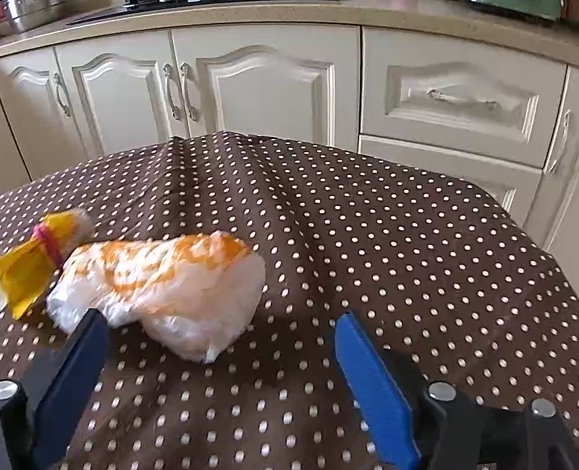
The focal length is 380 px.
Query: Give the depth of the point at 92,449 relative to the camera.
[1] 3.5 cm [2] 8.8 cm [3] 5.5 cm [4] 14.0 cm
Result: [4] 14.0 cm
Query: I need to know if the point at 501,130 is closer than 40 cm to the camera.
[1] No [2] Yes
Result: [1] No
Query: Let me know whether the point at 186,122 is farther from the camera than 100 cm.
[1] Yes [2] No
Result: [2] No
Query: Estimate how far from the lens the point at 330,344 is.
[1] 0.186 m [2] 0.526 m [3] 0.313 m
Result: [1] 0.186 m
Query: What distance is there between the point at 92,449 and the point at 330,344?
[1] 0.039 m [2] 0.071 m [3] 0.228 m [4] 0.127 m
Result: [4] 0.127 m
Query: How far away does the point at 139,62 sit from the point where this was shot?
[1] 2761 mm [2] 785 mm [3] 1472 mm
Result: [2] 785 mm
